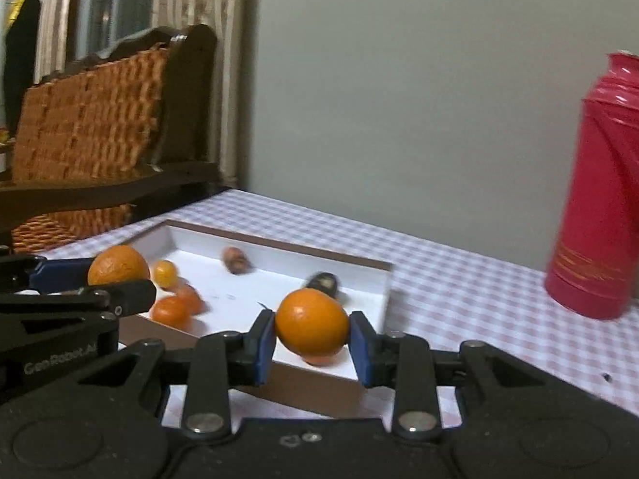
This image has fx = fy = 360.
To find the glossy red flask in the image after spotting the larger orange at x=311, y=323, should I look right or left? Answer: right
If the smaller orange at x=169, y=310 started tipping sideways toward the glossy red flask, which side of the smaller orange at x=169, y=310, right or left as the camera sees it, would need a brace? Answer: right
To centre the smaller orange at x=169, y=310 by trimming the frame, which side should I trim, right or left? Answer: right
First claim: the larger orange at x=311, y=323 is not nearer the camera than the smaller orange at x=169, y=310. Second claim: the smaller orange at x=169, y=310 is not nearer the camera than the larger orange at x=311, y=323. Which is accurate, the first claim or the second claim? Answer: the second claim
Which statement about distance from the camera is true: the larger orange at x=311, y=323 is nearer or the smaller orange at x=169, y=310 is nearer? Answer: the larger orange is nearer
